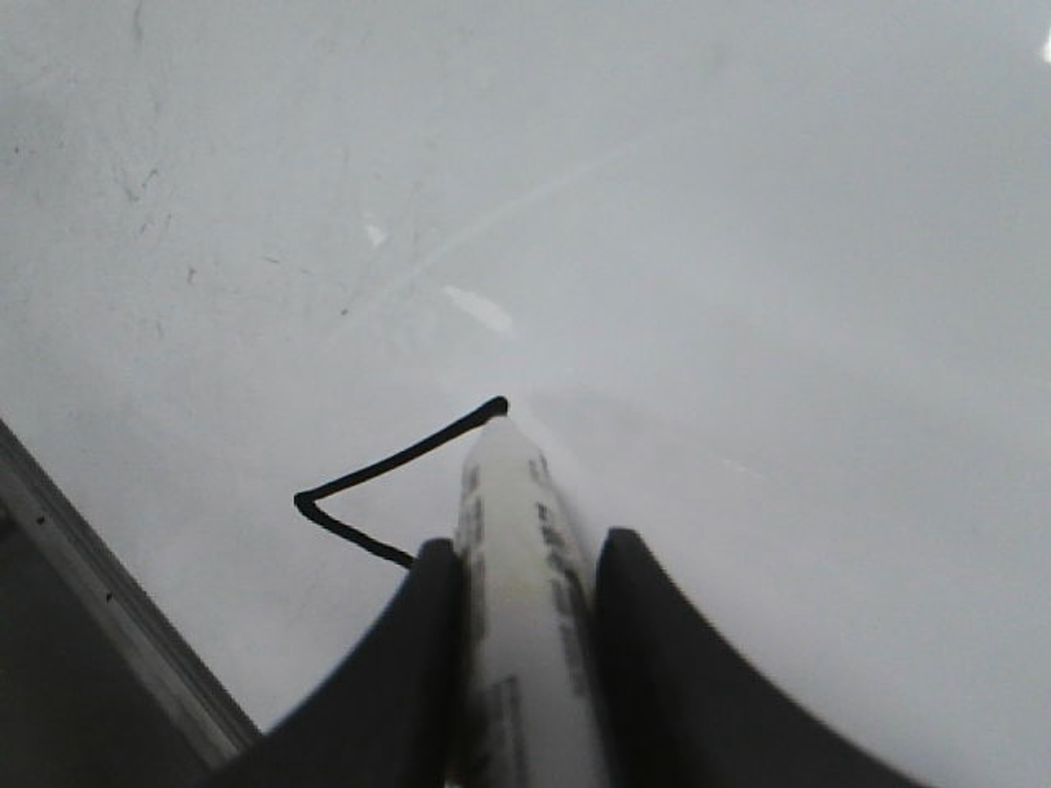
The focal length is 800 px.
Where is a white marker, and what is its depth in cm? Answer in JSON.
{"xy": [534, 734], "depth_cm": 7.6}
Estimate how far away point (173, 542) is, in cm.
23.1
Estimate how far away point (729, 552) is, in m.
0.156
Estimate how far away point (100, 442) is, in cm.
25.0
